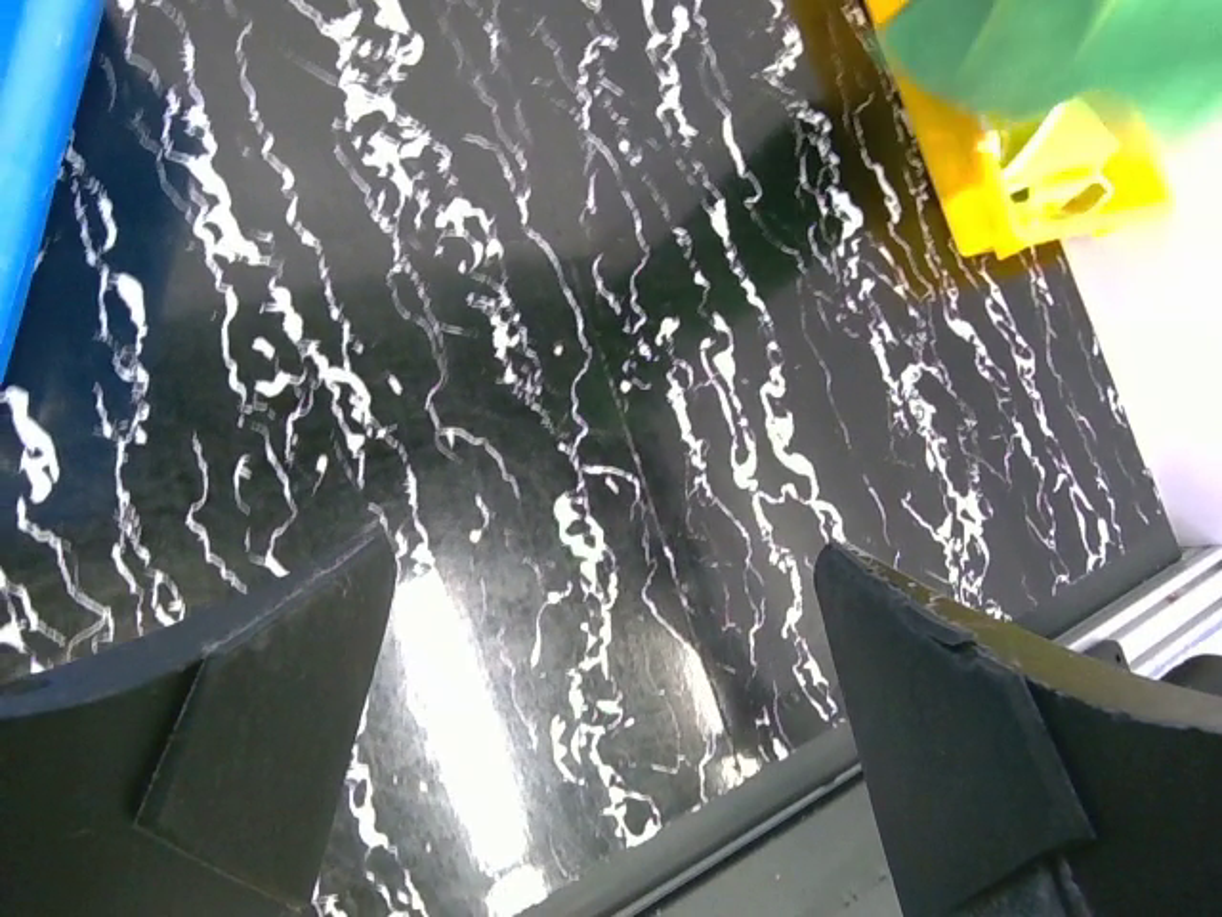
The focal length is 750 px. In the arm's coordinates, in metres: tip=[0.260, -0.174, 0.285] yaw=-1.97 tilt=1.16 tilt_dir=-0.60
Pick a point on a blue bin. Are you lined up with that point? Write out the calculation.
Blue bin: pixel (48, 37)
Going straight down, the gripper lands at: (390, 615)
Gap right in the picture ≈ -0.185 m
Gap up in the picture ≈ 0.263 m
Picture right, in the arm's axes = (cos(yaw), sin(yaw)) = (cos(-1.97), sin(-1.97)) = (-0.389, -0.921)
Picture up, in the arm's axes = (-sin(yaw), cos(yaw)) = (0.921, -0.389)
Move = gap right * picture right + gap up * picture up = -0.185 * (-0.389, -0.921) + 0.263 * (0.921, -0.389) = (0.314, 0.068) m
New position = tip + move = (0.260, -0.174) + (0.314, 0.068) = (0.574, -0.106) m
Distance to move = sqrt(0.314^2 + 0.068^2) = 0.321 m
Lined up (within 0.02 m)? 0.321 >= 0.02, so no
